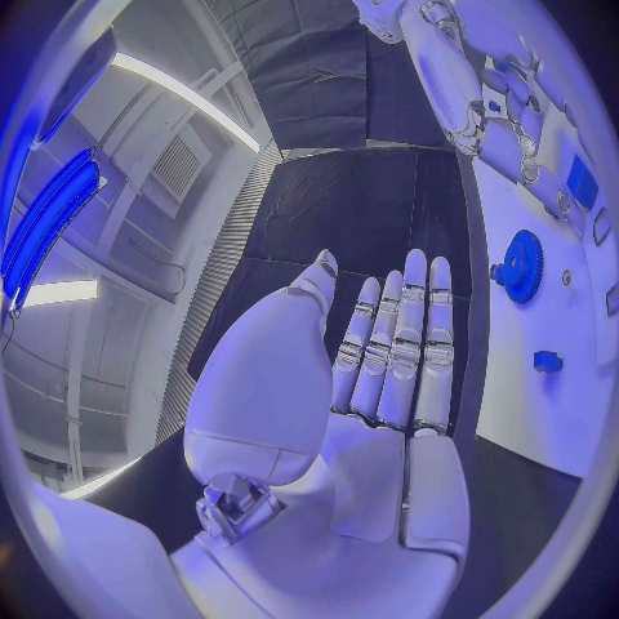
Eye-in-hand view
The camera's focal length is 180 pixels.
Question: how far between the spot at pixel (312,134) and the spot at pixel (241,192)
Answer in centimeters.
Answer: 89.3 centimeters.

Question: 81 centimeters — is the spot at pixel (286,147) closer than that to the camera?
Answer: No.

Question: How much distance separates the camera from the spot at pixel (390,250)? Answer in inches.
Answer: 28.0 inches.

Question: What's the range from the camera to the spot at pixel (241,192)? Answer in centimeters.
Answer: 155.8 centimeters.

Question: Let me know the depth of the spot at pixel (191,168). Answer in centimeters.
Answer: 146.3 centimeters.

